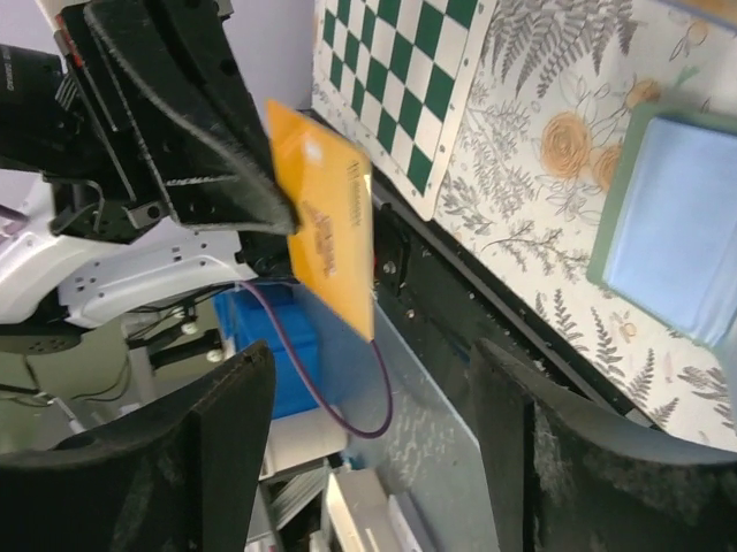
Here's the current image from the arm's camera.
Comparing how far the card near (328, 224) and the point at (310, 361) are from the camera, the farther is the point at (310, 361).
